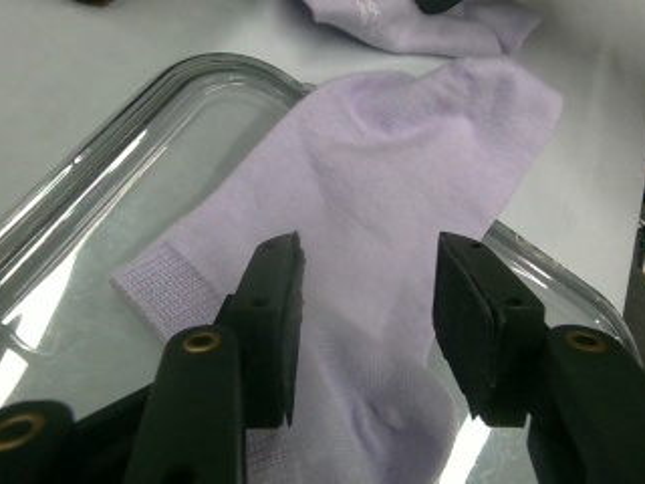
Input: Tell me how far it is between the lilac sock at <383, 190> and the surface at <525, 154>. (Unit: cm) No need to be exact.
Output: 6 cm
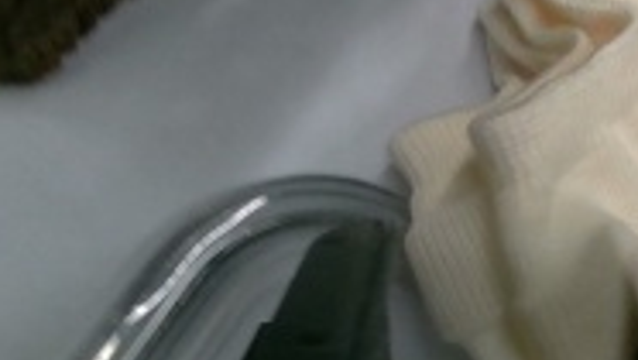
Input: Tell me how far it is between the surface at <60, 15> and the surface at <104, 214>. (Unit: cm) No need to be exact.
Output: 3 cm
